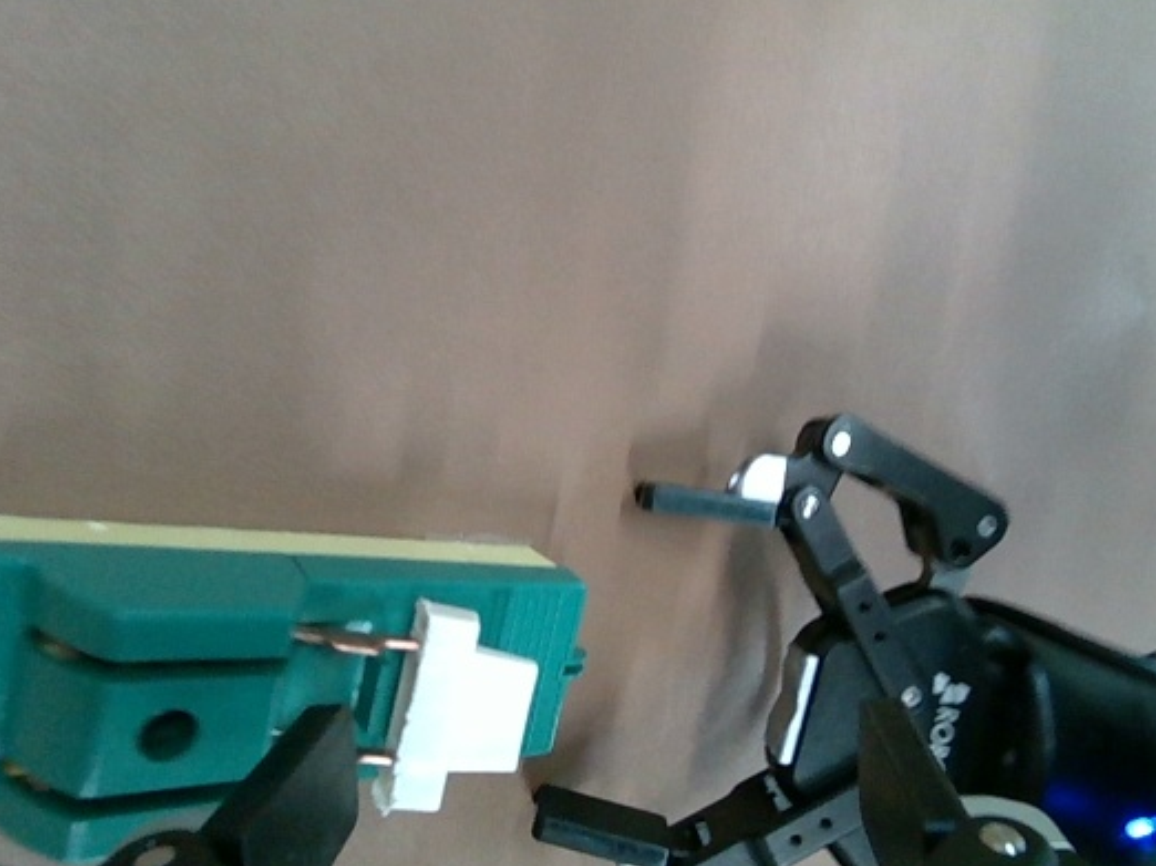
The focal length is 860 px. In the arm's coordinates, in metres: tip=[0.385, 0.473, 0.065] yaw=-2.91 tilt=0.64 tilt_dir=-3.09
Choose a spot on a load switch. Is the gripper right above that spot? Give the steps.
Load switch: pixel (240, 681)
Going straight down, the gripper lands at: (512, 636)
Error right in the image ~ -0.059 m
Error up in the image ~ 0.017 m (measured parallel to the ground, though from here the point appears below the landing spot)
Image right, in the arm's axes = (cos(yaw), sin(yaw)) = (cos(-2.91), sin(-2.91)) = (-0.973, -0.230)
Image up, in the arm's axes = (-sin(yaw), cos(yaw)) = (0.230, -0.973)
Move = error right * image right + error up * image up = -0.059 * (-0.973, -0.230) + 0.017 * (0.230, -0.973) = (0.061, -0.003) m
Target = tip + move = (0.385, 0.473) + (0.061, -0.003) = (0.446, 0.470) m
Distance to move = sqrt(0.061**2 + (-0.003)**2) = 0.061 m
Lined up (within 0.02 m)? 0.061 >= 0.02, so no
